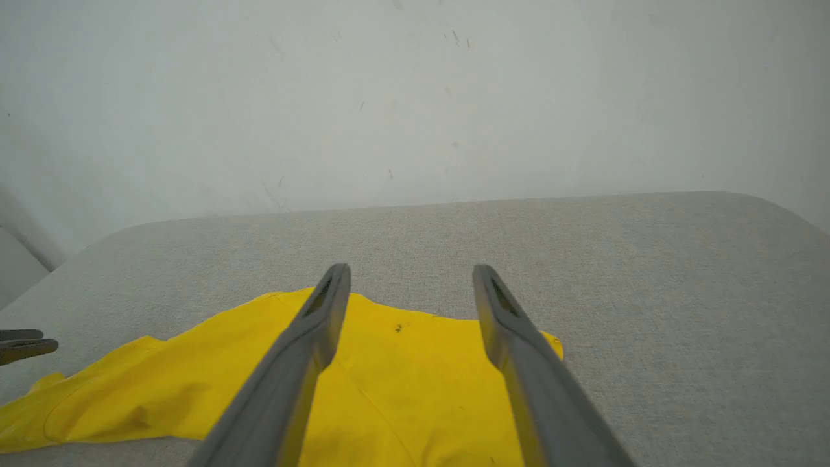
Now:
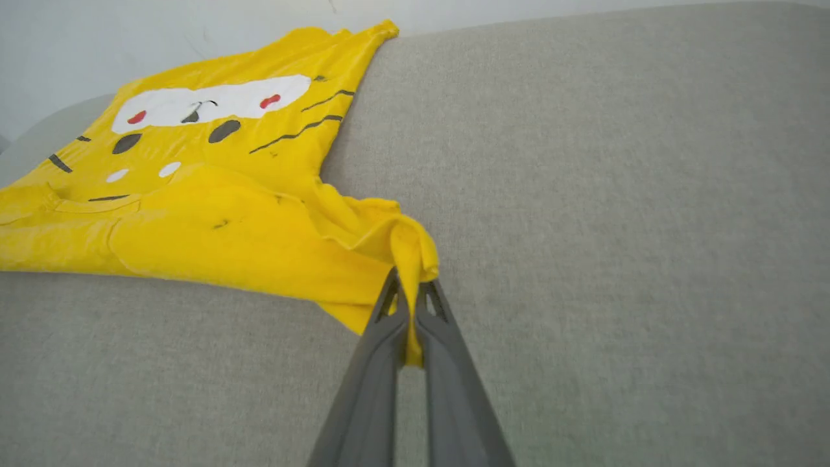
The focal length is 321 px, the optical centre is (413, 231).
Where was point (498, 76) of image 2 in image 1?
[545, 243]
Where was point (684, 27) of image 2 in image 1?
[669, 213]
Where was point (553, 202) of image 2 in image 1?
[617, 344]
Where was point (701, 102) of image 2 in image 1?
[699, 271]
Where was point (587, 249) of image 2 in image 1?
[653, 381]
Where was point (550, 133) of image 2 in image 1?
[598, 290]
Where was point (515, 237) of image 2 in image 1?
[597, 370]
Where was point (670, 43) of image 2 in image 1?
[663, 225]
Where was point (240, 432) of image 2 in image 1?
out of view
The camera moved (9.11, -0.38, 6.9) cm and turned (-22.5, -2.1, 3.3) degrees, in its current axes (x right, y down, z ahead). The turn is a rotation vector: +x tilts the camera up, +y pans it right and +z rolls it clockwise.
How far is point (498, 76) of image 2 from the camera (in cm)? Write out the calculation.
In image 1: (545, 243)
Lens distortion: small
Without the rotation = (545, 243) rotated by (22.5, 2.1, -3.3) degrees = (566, 102)
Disparity in x = 566 - 498 = 68 px
Pixels from centre = 566 - 413 = 153 px
Depth = (focal length * move right - pixels from centre * move ahead) / disparity = (321 * 9.11 - 153 * 6.9) / 68 = (2924.31 - 1055.7) / 68 = 1868.61 / 68 = 27.5 cm
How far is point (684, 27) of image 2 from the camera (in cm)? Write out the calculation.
In image 1: (669, 213)
Lens distortion: too large to triangulate
Estimated depth ≈ 29.7 cm
